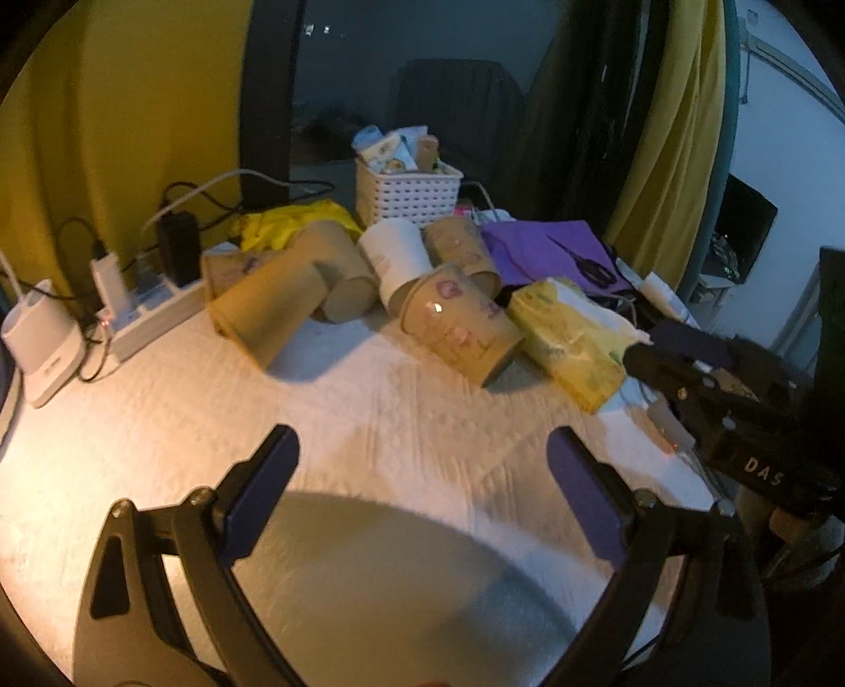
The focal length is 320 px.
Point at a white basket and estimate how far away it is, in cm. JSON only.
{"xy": [406, 193], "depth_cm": 30.1}
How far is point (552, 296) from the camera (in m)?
0.245
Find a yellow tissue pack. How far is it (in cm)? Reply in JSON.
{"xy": [570, 339], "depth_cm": 23.6}
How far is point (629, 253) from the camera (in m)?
0.779
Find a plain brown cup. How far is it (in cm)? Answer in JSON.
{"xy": [264, 307], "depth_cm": 20.2}
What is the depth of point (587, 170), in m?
0.721
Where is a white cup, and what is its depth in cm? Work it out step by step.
Position in the image: (396, 254)
Endpoints: (373, 268), (425, 247)
Span in the image = √((425 − 373)² + (268 − 247)²) = 56 px
Actual span ≈ 5.2 cm
Depth = focal length × actual span / span in the image = 320 × 5.2 / 56 = 29.7 cm
